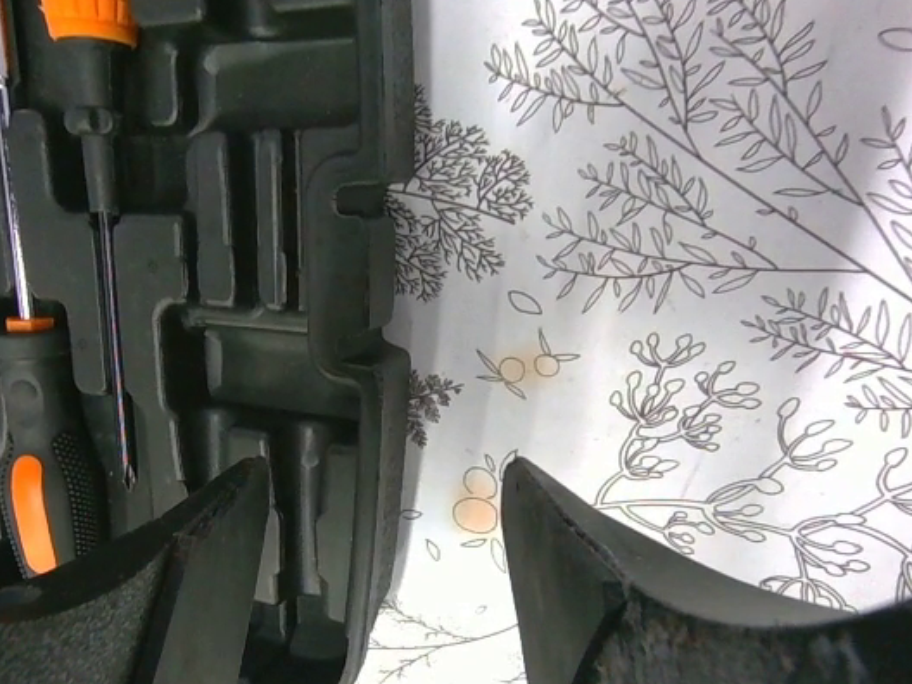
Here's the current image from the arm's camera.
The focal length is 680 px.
**Question:** Toward which side of the frame must the screwdriver near 87,0 be moved to get to the case near 263,83? Select left or right.
[A] right
[B] left
**Answer:** A

**Question:** Does forward motion of 20 centimetres put the gripper's fingertips on the far side of the point level with the case near 263,83?
[A] Yes
[B] No
**Answer:** A

**Question:** Would the fingertips overshoot the level of the screwdriver near 87,0 were the gripper moved 3.7 centimetres forward along its axis?
[A] Yes
[B] No
**Answer:** B

